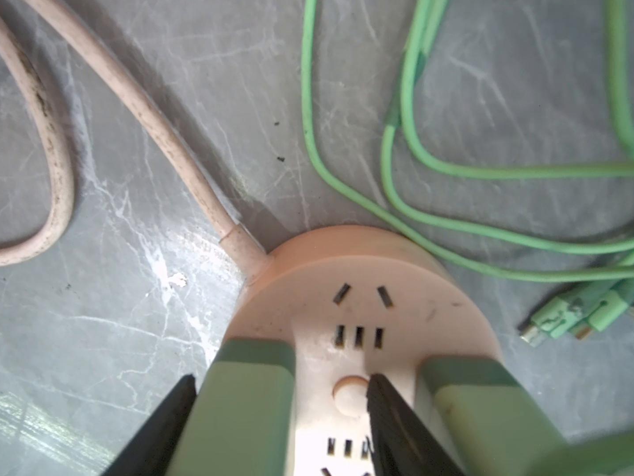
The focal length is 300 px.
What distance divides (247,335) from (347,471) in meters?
0.066

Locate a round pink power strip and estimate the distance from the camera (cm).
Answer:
(365, 293), 9.8 cm

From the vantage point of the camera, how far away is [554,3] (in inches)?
3.90

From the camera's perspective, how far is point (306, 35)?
0.096 m

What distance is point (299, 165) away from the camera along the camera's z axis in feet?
0.369

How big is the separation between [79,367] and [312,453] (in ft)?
0.398

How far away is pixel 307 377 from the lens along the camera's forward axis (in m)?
0.106

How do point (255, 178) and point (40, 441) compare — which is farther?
point (40, 441)

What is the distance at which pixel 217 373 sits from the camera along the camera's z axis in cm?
8.6

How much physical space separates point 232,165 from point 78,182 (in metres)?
0.065

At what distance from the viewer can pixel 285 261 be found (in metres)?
0.103

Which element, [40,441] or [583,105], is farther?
[40,441]

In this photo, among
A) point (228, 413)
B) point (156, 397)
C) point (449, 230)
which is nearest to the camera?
point (228, 413)

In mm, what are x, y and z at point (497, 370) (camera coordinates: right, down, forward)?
(53, 36, 97)

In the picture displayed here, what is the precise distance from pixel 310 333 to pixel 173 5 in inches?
4.48

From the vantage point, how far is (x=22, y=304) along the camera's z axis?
0.424 ft

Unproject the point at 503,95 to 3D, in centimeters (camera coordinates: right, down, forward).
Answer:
(6.3, -4.6, 10.7)

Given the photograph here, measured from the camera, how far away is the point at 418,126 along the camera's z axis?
11.0 centimetres
